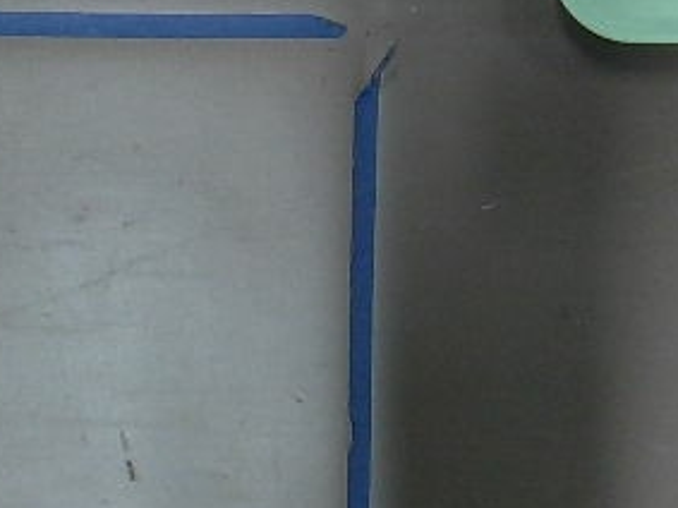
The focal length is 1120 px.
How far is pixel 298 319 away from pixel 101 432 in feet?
0.34

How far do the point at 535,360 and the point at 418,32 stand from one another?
0.495 feet

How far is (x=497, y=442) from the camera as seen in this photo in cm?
49.9

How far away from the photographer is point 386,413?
496 millimetres

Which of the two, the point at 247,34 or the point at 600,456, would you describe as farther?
the point at 600,456

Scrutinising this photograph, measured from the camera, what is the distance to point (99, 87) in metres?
0.47

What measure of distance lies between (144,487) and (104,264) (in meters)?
0.10

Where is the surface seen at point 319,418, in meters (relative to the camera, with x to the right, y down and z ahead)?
(-0.009, 0.073, 0.497)

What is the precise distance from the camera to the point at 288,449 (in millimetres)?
499

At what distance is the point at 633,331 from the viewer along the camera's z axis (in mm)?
489

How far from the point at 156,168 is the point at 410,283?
0.12 meters

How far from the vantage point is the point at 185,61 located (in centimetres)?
46.9

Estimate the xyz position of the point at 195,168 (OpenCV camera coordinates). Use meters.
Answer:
(-0.061, -0.036, 0.476)

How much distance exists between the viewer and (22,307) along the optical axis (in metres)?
0.49

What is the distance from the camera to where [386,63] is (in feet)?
1.54

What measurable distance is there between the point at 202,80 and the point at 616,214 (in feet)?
0.61

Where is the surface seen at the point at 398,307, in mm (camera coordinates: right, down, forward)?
(26, 24, 488)

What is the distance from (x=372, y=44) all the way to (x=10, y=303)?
0.19 metres

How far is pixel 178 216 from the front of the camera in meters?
0.48
